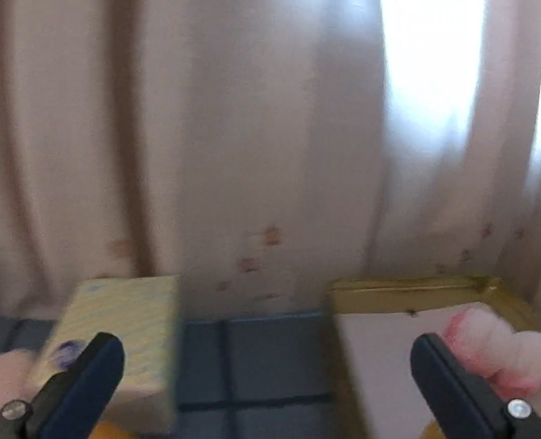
Q: What is the depth value of the point at (x=208, y=347)?
Options: 75.9 centimeters | 46.2 centimeters | 28.1 centimeters
A: 28.1 centimeters
Q: distance from camera to the point at (x=123, y=341)?
Options: 20.3 centimeters | 10.3 centimeters
A: 20.3 centimeters
Q: farther from camera: the point at (x=259, y=333) or the point at (x=528, y=378)?
Options: the point at (x=259, y=333) | the point at (x=528, y=378)
A: the point at (x=259, y=333)
Q: how far apart the point at (x=528, y=378) and the point at (x=442, y=295)
Options: 14.1 centimeters | 26.9 centimeters
A: 14.1 centimeters
Q: How far off is the point at (x=358, y=319) from whoever took this picture?
Options: 49.7 centimeters | 30.7 centimeters
A: 30.7 centimeters
